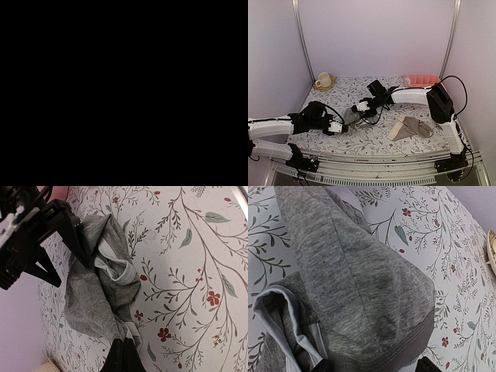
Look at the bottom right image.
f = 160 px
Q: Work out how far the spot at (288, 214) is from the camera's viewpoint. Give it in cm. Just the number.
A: 7.3
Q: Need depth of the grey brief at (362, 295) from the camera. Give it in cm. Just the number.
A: 8.4
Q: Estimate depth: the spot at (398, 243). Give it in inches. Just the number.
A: 8.1
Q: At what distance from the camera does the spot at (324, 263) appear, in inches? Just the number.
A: 3.1
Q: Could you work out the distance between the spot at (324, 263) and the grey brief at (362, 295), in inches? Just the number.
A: 1.0
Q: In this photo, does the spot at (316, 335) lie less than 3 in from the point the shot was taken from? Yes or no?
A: no
